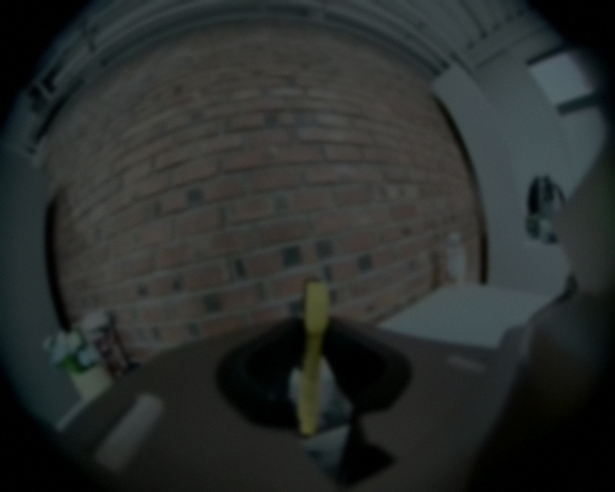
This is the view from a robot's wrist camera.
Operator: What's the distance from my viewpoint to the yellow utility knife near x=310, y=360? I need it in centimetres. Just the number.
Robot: 9.5
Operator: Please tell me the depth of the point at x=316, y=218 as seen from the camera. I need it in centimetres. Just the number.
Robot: 31.6
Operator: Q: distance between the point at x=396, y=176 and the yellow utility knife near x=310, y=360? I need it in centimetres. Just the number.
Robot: 49.5
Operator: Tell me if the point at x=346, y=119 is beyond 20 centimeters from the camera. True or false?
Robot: true
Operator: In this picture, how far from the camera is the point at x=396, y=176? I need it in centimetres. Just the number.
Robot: 37.9
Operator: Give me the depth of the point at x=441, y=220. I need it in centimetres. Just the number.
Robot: 44.1
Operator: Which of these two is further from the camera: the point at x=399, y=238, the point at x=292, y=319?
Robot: point at x=399, y=238
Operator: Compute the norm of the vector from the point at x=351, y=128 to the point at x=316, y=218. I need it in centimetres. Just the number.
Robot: 30.2
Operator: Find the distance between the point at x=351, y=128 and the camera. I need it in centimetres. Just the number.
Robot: 34.2
